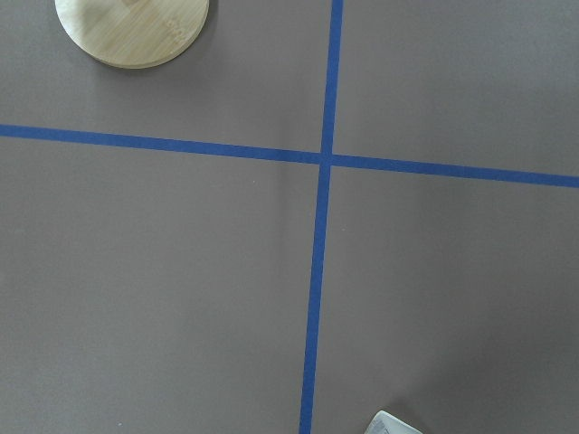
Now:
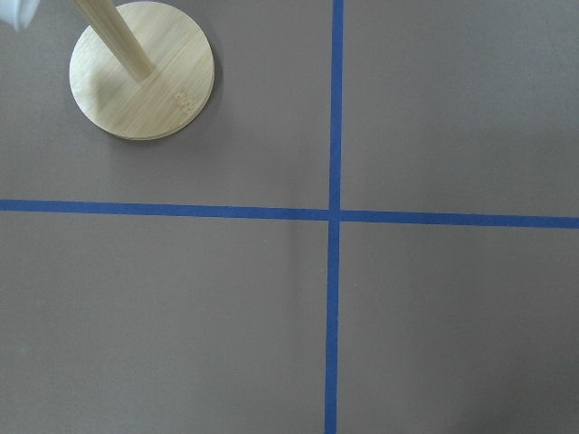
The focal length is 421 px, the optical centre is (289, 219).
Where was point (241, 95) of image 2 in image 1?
[236, 28]
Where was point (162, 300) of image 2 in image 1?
[146, 235]
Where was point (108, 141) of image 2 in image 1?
[93, 67]
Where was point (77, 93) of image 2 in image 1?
[62, 14]
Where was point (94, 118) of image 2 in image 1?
[80, 42]
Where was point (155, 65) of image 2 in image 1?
out of view
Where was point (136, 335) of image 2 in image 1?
[118, 269]
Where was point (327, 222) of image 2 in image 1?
[317, 166]
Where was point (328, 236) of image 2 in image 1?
[319, 180]
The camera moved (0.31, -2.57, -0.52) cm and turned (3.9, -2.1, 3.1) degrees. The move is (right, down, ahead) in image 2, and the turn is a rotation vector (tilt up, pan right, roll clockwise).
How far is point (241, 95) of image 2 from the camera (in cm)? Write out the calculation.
In image 1: (236, 28)
Lens distortion: small
With the camera's turn undone = (236, 28) rotated by (-3.9, 2.1, -3.1) degrees = (244, 65)
Disparity in y = 65 − 95 = -30 px
Pixels from centre = 65 − 219 = -154 px
Depth = (focal length × move down − pixels from centre × move ahead) / disparity = (421 × (-2.57) − (-154) × (-0.52)) / (-30) = (-1081.97 − 80.08) / (-30) = -1162.05 / (-30) = 38.7 cm
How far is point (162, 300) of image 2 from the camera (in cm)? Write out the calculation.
In image 1: (146, 235)
Lens distortion: small
With the camera's turn undone = (146, 235) rotated by (-3.9, 2.1, -3.1) degrees = (164, 271)
Disparity in y = 271 − 300 = -29 px
Pixels from centre = 271 − 219 = 52 px
Depth = (focal length × move down − pixels from centre × move ahead) / disparity = (421 × (-2.57) − 52 × (-0.52)) / (-29) = (-1081.97 − (-27.04)) / (-29) = -1054.93 / (-29) = 36.4 cm
